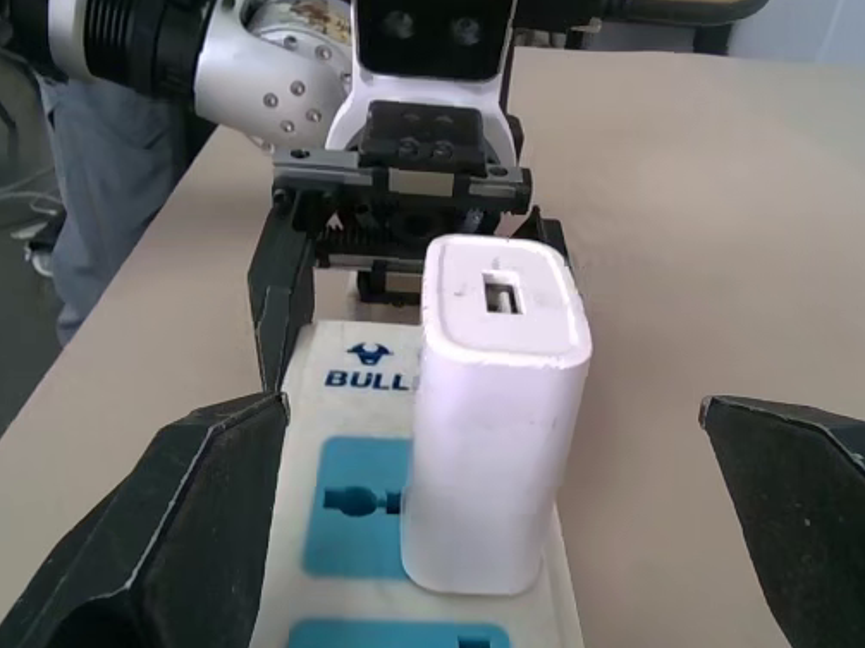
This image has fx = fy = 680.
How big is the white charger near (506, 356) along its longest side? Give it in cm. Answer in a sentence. End to end, the white charger near (506, 356) spans about 6.1 centimetres.
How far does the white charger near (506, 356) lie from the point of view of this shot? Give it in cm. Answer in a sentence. Looking through the camera, the white charger near (506, 356) is about 9.1 centimetres away.
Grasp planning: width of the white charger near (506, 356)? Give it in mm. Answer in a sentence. A gripper closing on the white charger near (506, 356) needs an opening of about 23 millimetres.
